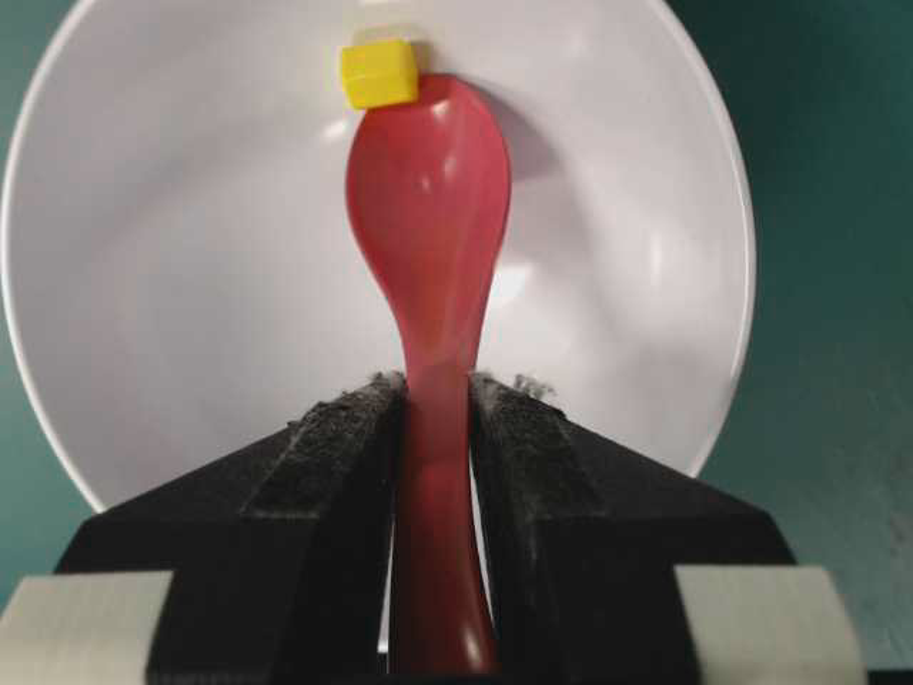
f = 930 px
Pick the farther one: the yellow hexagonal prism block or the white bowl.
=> the white bowl
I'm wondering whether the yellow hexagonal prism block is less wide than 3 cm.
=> yes
